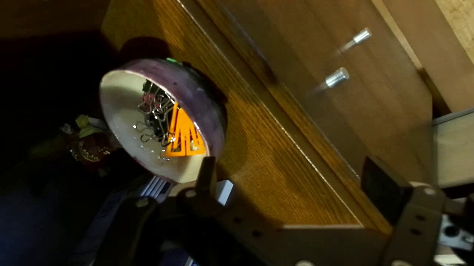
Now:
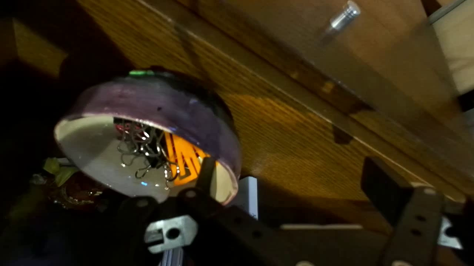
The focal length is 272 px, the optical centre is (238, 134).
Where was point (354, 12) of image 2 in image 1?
[344, 75]
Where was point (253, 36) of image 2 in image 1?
[257, 62]
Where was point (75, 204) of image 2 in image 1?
[84, 157]
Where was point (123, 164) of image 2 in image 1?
[134, 126]
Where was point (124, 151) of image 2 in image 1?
[141, 117]
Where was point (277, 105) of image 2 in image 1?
[261, 119]
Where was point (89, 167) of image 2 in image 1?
[111, 119]
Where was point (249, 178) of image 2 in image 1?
[227, 182]
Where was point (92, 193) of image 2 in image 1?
[102, 150]
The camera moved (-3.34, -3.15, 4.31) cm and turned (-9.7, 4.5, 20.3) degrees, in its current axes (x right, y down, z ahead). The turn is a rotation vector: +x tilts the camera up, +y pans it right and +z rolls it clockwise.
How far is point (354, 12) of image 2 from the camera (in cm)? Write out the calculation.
In image 1: (344, 75)
Lens distortion: small
With the camera's turn undone = (344, 75) rotated by (9.7, -4.5, -20.3) degrees = (290, -4)
Shift in x = 290 - 354 = -64 px
Pixels from centre = 290 - 238 = 52 px
Depth = (focal length × move right - pixels from centre × move ahead) / shift = (272 × (-3.34) - 52 × 4.31) / (-64) = (-908.48 - 224.12) / (-64) = -1132.6 / (-64) = 17.7 cm
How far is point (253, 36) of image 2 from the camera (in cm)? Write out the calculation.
In image 1: (257, 62)
Lens distortion: small
With the camera's turn undone = (257, 62) rotated by (9.7, -4.5, -20.3) degrees = (200, 12)
Shift in x = 200 - 253 = -53 px
Pixels from centre = 200 - 238 = -38 px
Depth = (focal length × move right - pixels from centre × move ahead) / shift = (272 × (-3.34) - (-38) × 4.31) / (-53) = (-908.48 - (-163.78)) / (-53) = -744.7 / (-53) = 14.1 cm
